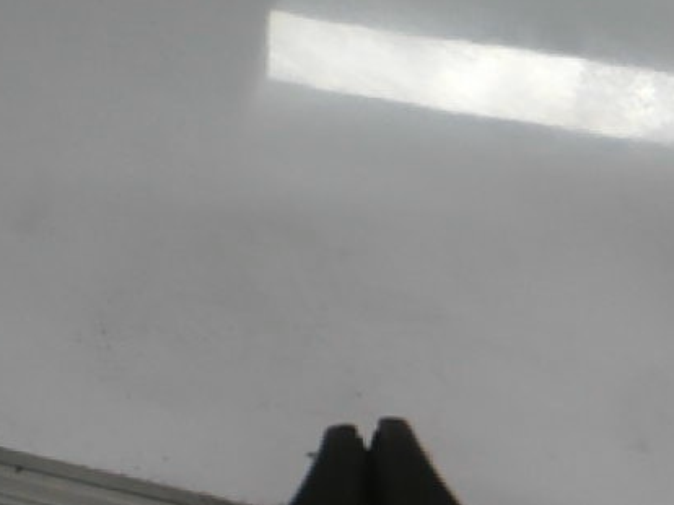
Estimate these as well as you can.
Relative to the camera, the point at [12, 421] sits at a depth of 9 in.
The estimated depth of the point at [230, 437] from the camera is 9 in.
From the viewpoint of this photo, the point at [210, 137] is 9 in away.
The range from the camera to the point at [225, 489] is 9 in.
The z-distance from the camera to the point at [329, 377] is 9 in.
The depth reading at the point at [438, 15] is 9 in.
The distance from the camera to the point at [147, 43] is 9 in.
